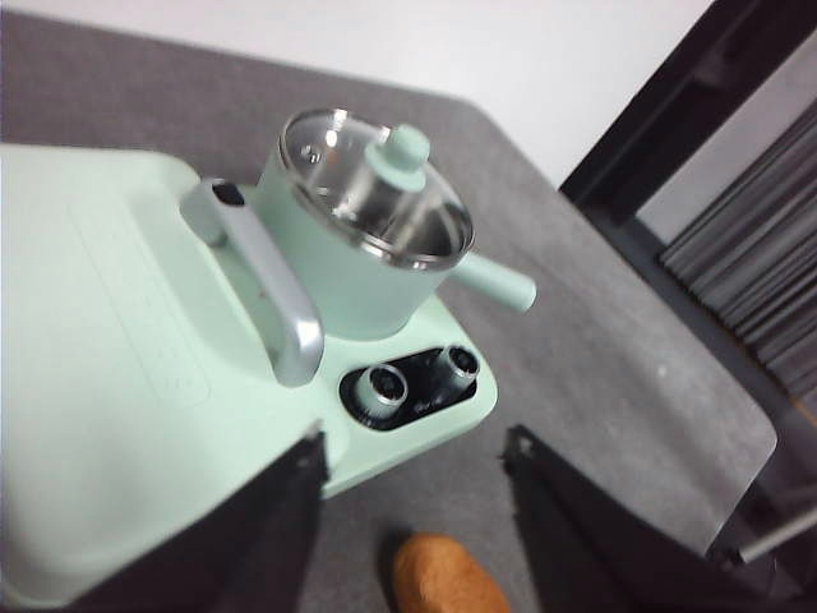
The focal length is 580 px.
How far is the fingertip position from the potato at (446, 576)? The potato at (446, 576) lies roughly 10.8in from the fingertips.
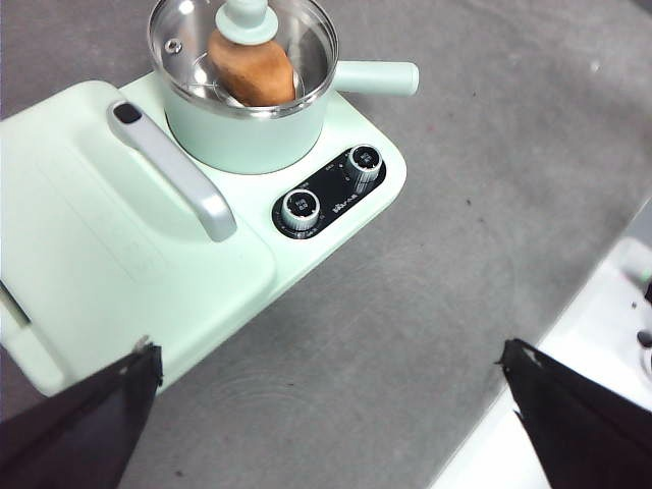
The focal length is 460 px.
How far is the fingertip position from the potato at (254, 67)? The potato at (254, 67) lies roughly 12.7in from the fingertips.
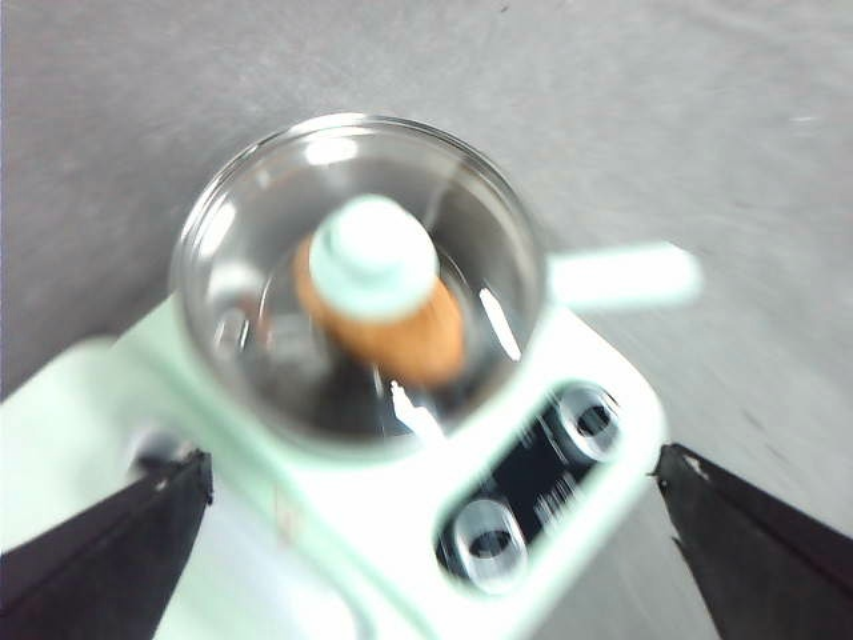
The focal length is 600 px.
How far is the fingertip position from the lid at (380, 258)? The lid at (380, 258) lies roughly 4.4in from the fingertips.
